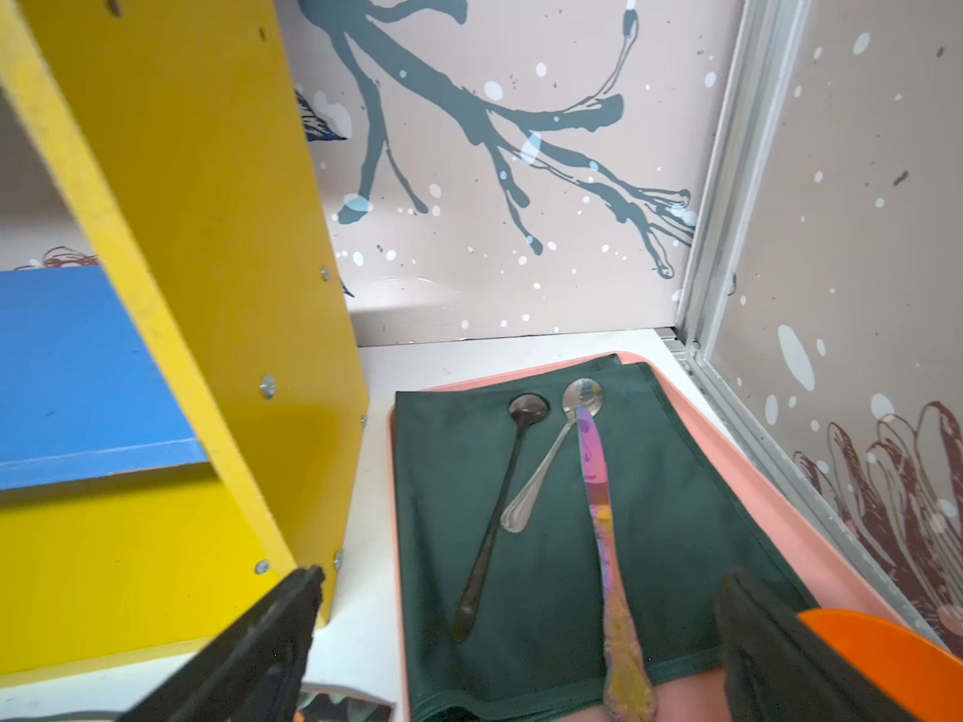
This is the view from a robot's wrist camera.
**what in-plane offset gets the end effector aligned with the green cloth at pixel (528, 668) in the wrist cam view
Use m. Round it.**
right 0.01, then down 0.15

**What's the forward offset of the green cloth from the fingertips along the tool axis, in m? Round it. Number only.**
0.06

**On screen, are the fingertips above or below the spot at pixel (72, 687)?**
above

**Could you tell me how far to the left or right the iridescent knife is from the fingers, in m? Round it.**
right 0.06

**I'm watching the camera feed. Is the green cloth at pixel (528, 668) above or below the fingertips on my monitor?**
below

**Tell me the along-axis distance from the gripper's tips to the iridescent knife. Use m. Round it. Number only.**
0.05

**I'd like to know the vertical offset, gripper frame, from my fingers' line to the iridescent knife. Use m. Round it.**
down 0.14

